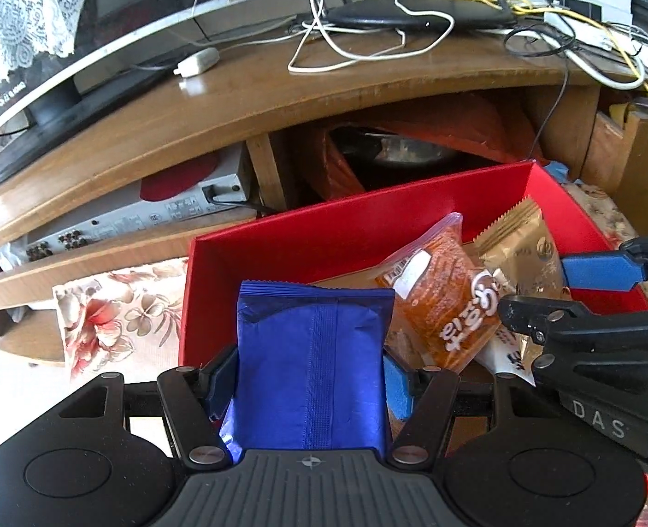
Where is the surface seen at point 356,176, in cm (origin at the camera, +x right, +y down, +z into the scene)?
(3.4, -8.9, 34.7)

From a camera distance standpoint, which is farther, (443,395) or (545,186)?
(545,186)

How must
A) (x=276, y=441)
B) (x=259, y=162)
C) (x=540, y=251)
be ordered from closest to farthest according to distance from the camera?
(x=276, y=441) → (x=540, y=251) → (x=259, y=162)

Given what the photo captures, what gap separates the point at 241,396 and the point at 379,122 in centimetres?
30.7

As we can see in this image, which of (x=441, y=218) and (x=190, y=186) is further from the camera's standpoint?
(x=190, y=186)

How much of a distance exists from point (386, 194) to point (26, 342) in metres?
0.702

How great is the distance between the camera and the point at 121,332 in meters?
0.279

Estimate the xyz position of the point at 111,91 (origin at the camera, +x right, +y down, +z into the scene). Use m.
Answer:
(-0.311, -0.258, 0.394)

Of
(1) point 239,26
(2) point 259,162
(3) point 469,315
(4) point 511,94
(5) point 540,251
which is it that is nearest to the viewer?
(5) point 540,251

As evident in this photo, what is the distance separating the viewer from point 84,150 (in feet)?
0.933

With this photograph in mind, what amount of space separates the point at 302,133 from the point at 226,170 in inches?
3.48

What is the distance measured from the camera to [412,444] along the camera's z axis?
61mm

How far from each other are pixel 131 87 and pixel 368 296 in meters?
0.434

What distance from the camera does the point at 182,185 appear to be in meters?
0.305

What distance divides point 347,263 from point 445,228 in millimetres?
83

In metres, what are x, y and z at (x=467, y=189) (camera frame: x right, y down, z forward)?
(0.111, -0.058, 0.248)

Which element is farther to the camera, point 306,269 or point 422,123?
point 422,123

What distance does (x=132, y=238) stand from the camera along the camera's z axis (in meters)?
0.291

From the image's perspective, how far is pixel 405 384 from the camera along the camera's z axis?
0.108m

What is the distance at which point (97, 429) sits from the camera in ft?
0.189

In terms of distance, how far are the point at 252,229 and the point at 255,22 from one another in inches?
20.39

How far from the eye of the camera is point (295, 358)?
0.138 meters

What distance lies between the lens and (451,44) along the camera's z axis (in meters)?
0.288
